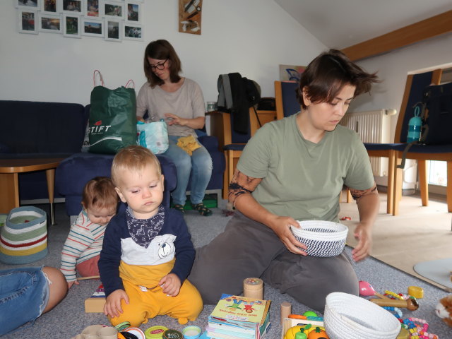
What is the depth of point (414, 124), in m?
2.359
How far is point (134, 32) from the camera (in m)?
3.268
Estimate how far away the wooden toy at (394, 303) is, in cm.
108.3
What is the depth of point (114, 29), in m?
3.203
